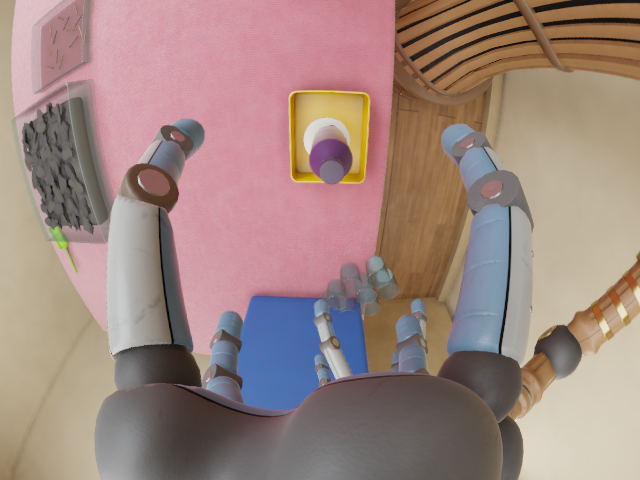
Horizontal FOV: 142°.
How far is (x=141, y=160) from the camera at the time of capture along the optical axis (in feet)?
0.27

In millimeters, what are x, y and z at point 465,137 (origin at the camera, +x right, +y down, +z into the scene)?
(72, -50, 106)

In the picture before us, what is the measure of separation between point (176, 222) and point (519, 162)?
5.110 ft

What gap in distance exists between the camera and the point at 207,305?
37.81 inches

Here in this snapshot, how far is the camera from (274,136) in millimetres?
618

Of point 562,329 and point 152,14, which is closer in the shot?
point 562,329

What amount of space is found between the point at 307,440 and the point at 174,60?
2.573 feet

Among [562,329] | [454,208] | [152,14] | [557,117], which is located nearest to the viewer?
[562,329]

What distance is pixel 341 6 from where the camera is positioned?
0.43 metres

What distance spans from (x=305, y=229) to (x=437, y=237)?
1.21 m

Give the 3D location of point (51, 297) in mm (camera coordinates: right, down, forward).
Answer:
(-2786, 597, 1582)

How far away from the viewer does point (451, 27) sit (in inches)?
23.46

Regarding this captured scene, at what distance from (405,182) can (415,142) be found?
0.25 meters

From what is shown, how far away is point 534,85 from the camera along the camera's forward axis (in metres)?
0.77

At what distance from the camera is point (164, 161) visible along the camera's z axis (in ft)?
0.28

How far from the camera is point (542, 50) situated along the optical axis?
0.37 m

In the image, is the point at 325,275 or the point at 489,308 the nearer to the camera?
the point at 489,308

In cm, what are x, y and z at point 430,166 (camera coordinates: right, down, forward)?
(64.6, -43.0, 137.4)

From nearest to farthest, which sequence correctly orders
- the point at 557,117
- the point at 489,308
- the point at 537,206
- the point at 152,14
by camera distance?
the point at 489,308 → the point at 152,14 → the point at 557,117 → the point at 537,206

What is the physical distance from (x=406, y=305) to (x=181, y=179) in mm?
1738

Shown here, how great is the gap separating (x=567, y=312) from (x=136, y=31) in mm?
1785

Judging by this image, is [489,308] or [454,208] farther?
[454,208]

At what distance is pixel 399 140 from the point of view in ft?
4.28
